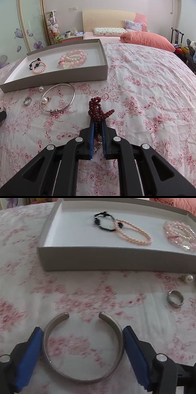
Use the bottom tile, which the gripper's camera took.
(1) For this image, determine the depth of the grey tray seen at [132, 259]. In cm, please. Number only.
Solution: 15.6
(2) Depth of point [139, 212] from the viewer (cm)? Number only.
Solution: 28.7
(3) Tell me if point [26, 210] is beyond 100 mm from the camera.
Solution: yes
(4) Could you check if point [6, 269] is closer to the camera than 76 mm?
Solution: no
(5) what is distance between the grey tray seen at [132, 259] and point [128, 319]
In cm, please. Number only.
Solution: 6.6
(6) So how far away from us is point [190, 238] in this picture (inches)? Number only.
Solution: 9.0
